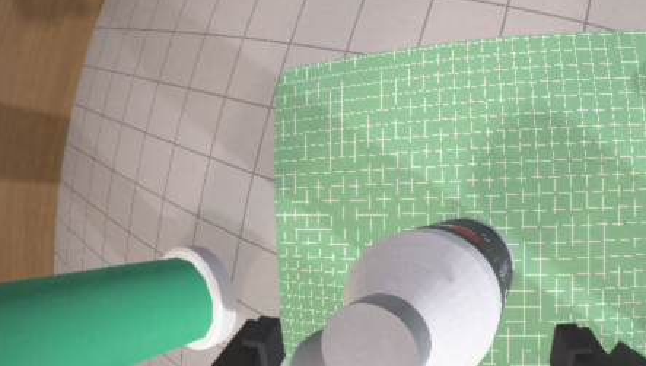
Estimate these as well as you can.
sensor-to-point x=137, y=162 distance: 0.406 m
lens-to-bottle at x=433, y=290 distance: 0.124 m
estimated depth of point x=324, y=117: 0.293 m
